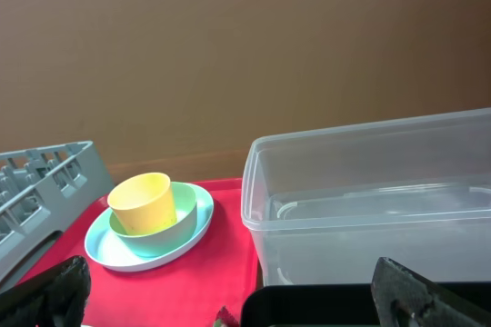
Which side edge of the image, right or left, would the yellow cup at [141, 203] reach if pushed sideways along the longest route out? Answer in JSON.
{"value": "right"}

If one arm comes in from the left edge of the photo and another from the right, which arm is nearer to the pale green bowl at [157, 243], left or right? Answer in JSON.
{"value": "left"}

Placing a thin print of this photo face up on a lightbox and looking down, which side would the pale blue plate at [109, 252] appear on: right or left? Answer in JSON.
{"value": "left"}

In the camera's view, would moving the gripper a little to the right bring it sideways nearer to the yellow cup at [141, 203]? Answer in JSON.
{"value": "no"}

